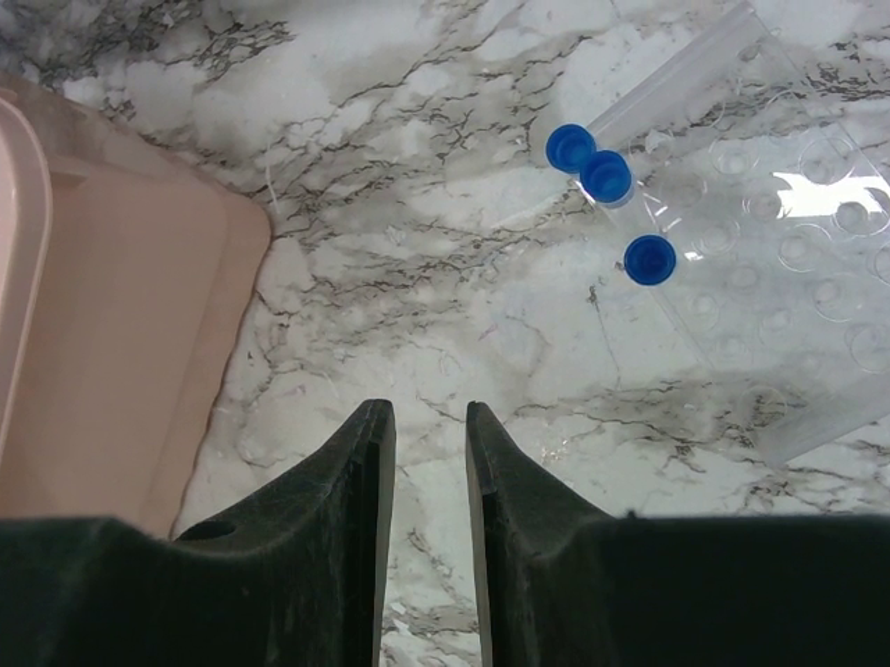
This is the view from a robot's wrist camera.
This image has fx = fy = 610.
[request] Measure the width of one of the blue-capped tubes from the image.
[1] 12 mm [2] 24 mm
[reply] 1
